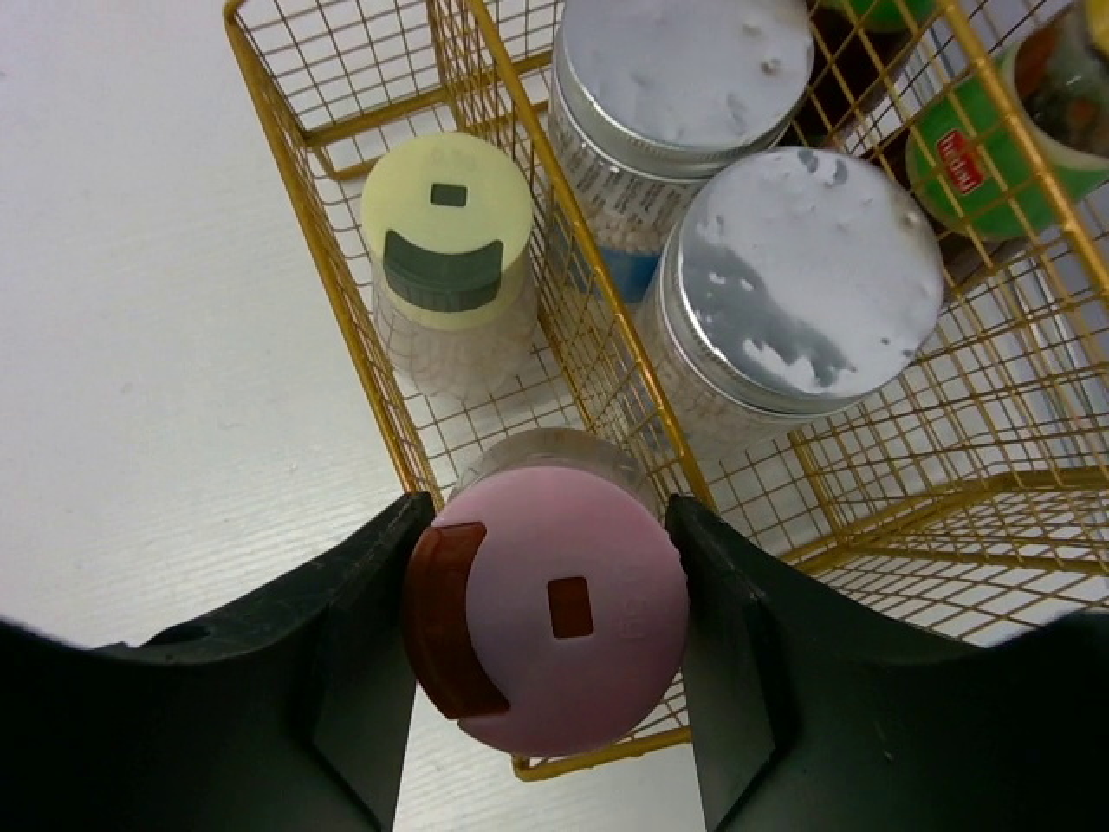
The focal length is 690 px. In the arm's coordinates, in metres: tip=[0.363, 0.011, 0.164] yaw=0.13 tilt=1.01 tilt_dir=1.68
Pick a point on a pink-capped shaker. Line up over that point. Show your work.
Pink-capped shaker: pixel (551, 611)
Spot straight below the gripper: (548, 508)
Error right in the picture ≈ -0.001 m
Error up in the picture ≈ -0.017 m
Picture right, in the arm's axes = (cos(yaw), sin(yaw)) = (cos(0.13), sin(0.13)) = (0.992, 0.130)
Picture up, in the arm's axes = (-sin(yaw), cos(yaw)) = (-0.130, 0.992)
Move = error right × picture right + error up × picture up = -0.001 × (0.992, 0.130) + (-0.017) × (-0.130, 0.992) = (0.001, -0.017) m
Target = tip + move = (0.363, 0.011) + (0.001, -0.017) = (0.364, -0.006) m
Distance to move = √(0.001² + (-0.017)²) = 0.017 m
Already lined up (within 0.02 m)? 0.017 < 0.02, so yes
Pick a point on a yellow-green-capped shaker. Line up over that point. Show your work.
Yellow-green-capped shaker: pixel (447, 231)
Spot straight below the gripper: (548, 508)
Error right in the picture ≈ -0.027 m
Error up in the picture ≈ 0.073 m
Picture right, in the arm's axes = (cos(yaw), sin(yaw)) = (cos(0.13), sin(0.13)) = (0.992, 0.130)
Picture up, in the arm's axes = (-sin(yaw), cos(yaw)) = (-0.130, 0.992)
Move = error right × picture right + error up × picture up = -0.027 × (0.992, 0.130) + 0.073 × (-0.130, 0.992) = (-0.036, 0.069) m
Target = tip + move = (0.363, 0.011) + (-0.036, 0.069) = (0.327, 0.080) m
Distance to move = √((-0.036)² + 0.069²) = 0.078 m
Already lined up (within 0.02 m)? 0.078 ≥ 0.02, so no
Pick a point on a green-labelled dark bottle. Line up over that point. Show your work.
Green-labelled dark bottle: pixel (988, 146)
Spot straight below the gripper: (548, 508)
Error right in the picture ≈ 0.092 m
Error up in the picture ≈ 0.074 m
Picture right, in the arm's axes = (cos(yaw), sin(yaw)) = (cos(0.13), sin(0.13)) = (0.992, 0.130)
Picture up, in the arm's axes = (-sin(yaw), cos(yaw)) = (-0.130, 0.992)
Move = error right × picture right + error up × picture up = 0.092 × (0.992, 0.130) + 0.074 × (-0.130, 0.992) = (0.082, 0.085) m
Target = tip + move = (0.363, 0.011) + (0.082, 0.085) = (0.445, 0.096) m
Distance to move = √(0.082² + 0.085²) = 0.118 m
Already lined up (within 0.02 m)? 0.118 ≥ 0.02, so no
